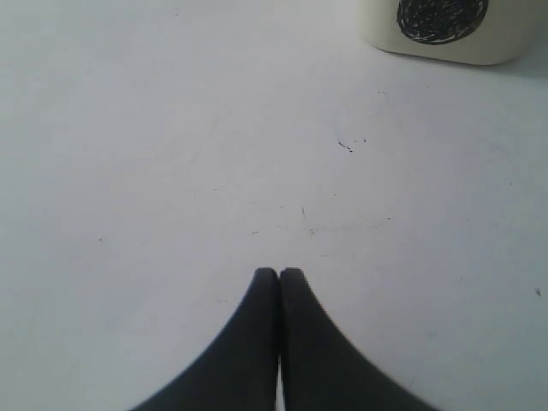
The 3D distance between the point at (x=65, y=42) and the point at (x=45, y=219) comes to 0.224 m.
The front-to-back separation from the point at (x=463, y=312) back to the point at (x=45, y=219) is 0.038 m.
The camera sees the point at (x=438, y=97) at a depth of 0.356 m.
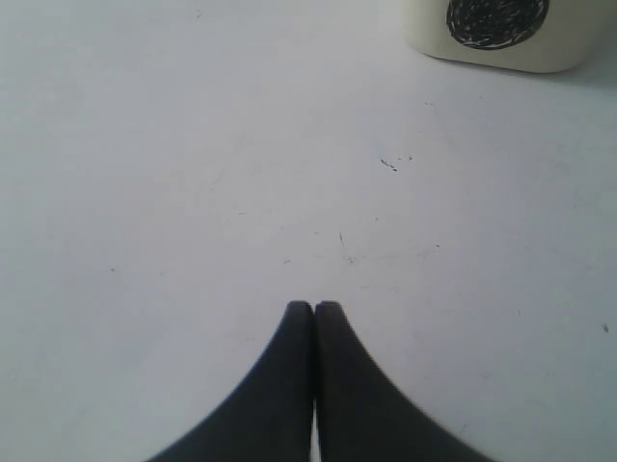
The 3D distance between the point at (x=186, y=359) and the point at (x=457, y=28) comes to 0.305 m.
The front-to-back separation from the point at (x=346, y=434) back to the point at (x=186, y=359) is 0.155 m.
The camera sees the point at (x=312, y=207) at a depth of 0.286 m.
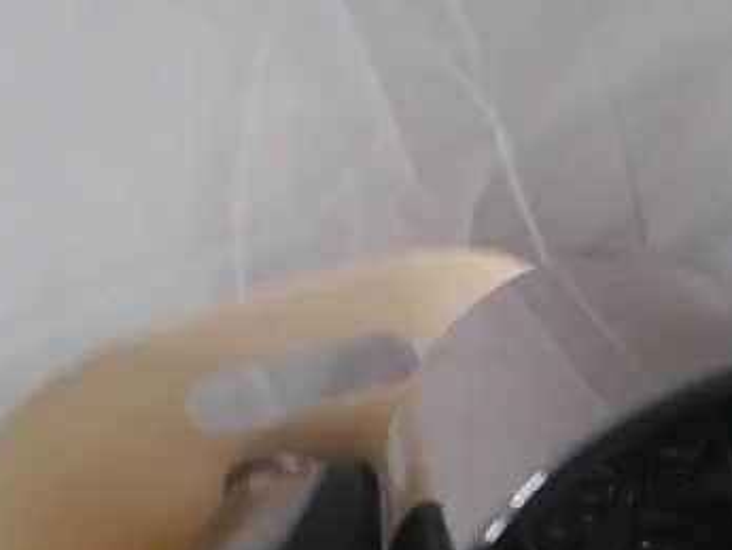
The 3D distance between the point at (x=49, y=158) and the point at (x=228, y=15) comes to 0.094 m.
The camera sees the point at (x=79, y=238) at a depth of 0.445 m.
